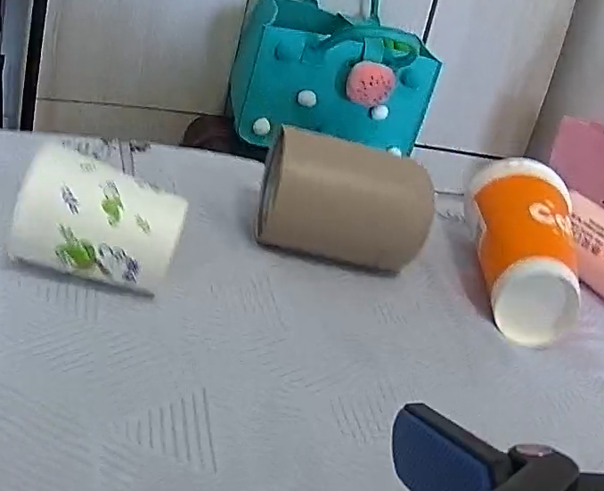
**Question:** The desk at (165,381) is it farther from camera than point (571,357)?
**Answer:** no

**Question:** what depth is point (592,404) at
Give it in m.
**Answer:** I'd estimate 0.380 m.

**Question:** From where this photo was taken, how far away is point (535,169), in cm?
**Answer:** About 48.3 cm from the camera.

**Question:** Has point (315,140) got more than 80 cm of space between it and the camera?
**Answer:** no

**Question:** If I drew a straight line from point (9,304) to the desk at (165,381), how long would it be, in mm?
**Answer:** About 86 mm.

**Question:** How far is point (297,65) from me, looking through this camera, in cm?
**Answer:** Somewhere near 91.8 cm.

